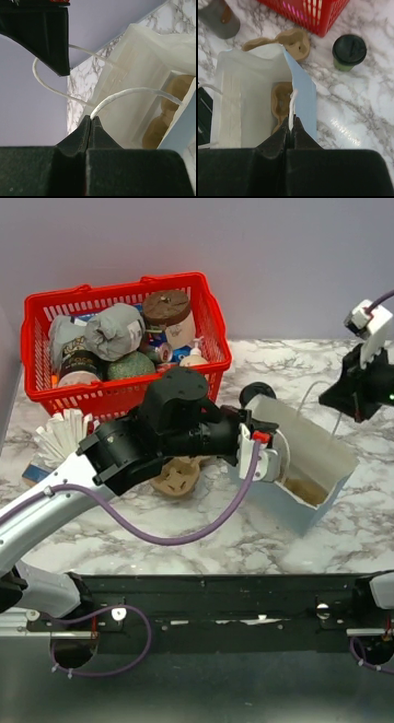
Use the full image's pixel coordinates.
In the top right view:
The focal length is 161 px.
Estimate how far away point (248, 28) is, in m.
0.585
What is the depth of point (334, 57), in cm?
43.6
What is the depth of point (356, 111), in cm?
50.8
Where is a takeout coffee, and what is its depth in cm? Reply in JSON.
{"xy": [348, 53], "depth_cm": 41.8}
